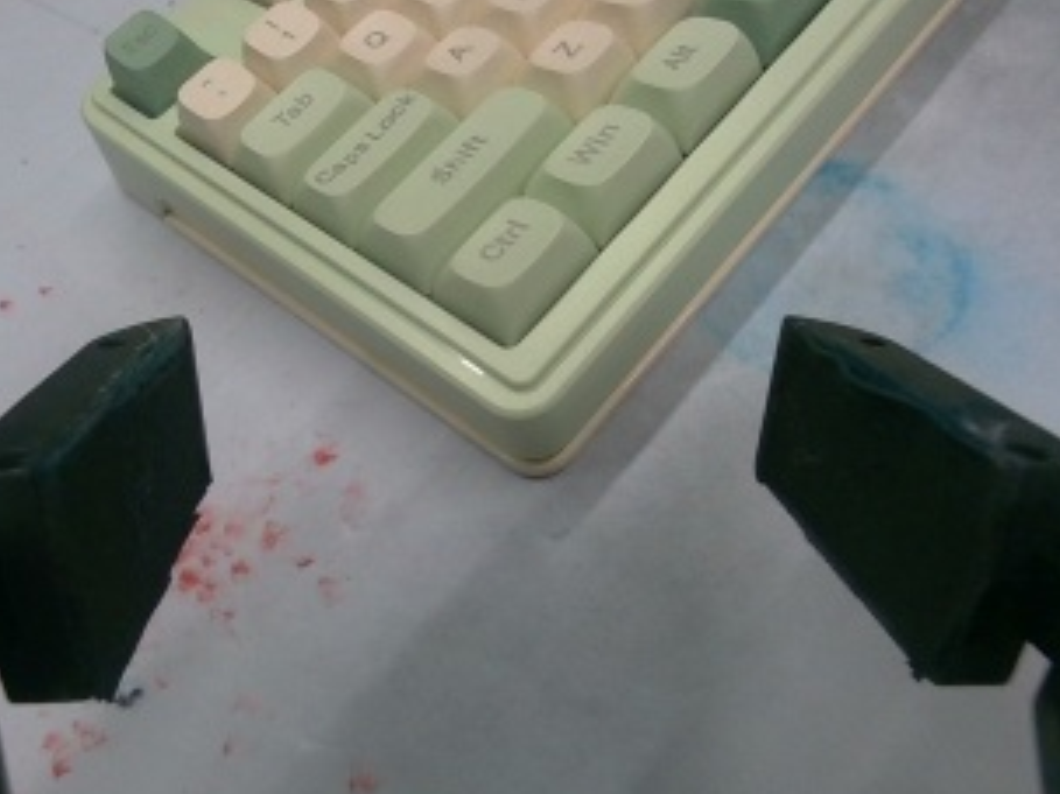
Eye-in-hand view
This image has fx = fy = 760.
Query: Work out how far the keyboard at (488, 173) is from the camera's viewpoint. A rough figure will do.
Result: It's 13 centimeters away.
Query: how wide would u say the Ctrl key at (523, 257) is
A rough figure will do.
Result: Somewhere near 2 centimeters.
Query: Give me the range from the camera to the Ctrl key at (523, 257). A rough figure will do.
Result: It's 12 centimeters away.
